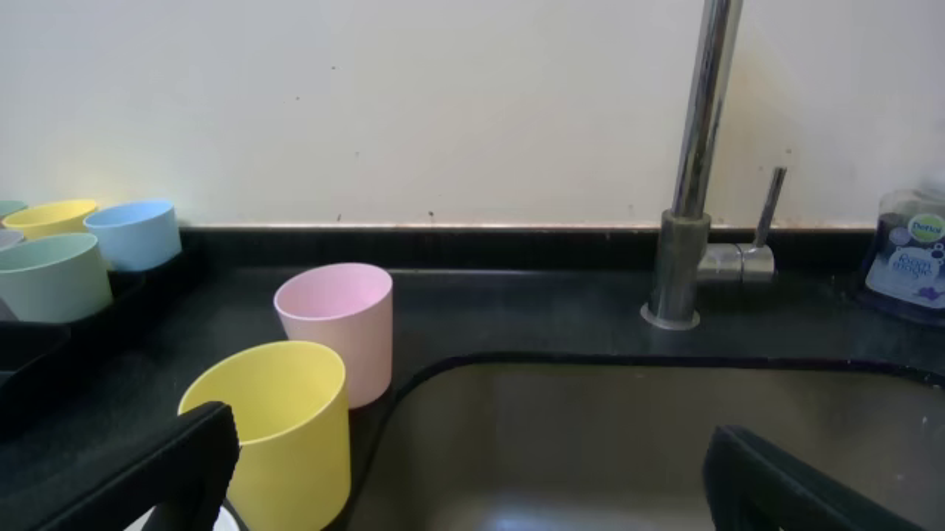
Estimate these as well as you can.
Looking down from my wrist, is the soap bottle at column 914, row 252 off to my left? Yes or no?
no
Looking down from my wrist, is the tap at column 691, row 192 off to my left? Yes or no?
no
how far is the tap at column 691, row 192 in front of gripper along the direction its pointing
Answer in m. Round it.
0.26 m
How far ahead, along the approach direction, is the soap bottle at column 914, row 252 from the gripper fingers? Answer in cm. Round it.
25 cm
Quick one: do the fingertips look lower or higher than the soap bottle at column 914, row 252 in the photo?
lower
